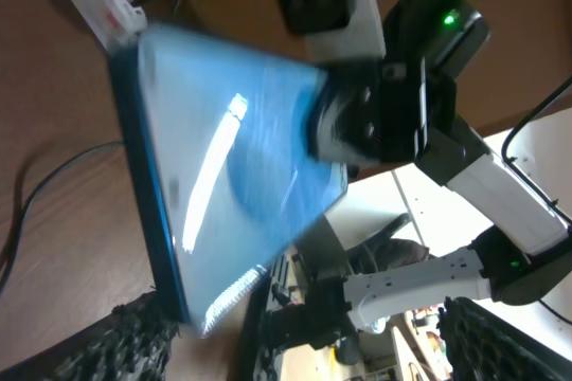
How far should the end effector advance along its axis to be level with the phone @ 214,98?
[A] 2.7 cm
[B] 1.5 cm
[A]
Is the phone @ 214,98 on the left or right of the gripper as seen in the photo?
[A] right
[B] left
[B]
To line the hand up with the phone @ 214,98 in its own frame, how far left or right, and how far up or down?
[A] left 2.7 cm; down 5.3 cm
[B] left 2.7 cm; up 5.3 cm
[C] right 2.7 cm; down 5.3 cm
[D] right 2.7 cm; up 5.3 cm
[B]
